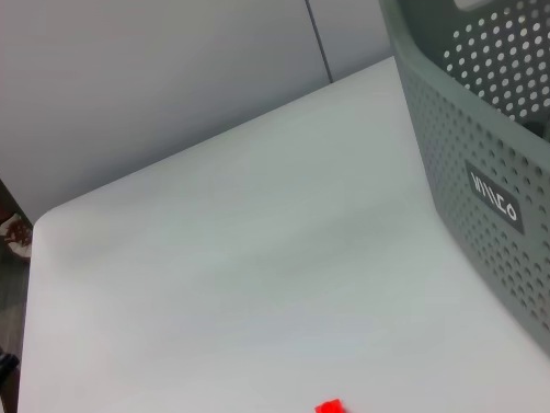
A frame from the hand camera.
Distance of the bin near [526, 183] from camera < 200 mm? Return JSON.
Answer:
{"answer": false}
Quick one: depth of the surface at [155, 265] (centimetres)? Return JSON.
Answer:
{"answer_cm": 59.5}
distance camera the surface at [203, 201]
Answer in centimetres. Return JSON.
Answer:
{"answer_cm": 65.7}
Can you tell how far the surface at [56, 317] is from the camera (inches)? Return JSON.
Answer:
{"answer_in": 23.1}
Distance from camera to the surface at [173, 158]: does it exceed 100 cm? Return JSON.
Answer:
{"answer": false}
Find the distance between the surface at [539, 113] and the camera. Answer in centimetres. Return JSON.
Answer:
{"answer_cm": 52.9}
